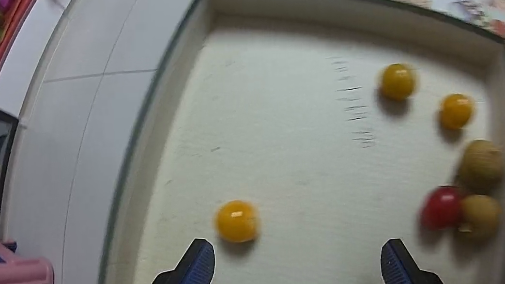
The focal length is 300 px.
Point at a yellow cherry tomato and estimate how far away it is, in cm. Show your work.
Location: (236, 218)
Endpoints: (215, 221), (257, 221)
Size in pixels = 257 − 215 = 42 px
Physical size ≈ 2.1 cm
Distance = focal length × physical size / size in pixels = 300 × 2.1 / 42 = 15.0 cm
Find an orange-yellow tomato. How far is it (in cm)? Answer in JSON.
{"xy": [457, 106], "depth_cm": 15.4}
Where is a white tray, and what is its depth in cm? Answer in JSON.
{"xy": [263, 108], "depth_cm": 17.7}
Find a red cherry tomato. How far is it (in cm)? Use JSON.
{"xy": [440, 211], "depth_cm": 14.1}
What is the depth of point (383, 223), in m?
0.157
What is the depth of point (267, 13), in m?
0.189
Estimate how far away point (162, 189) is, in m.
0.170
